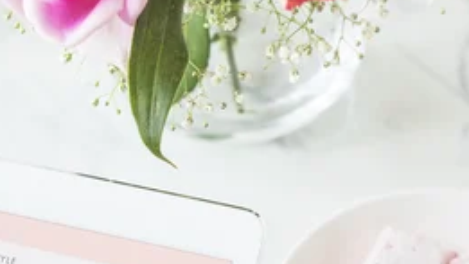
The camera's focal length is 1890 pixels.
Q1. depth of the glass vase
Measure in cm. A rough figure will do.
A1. approx. 83 cm

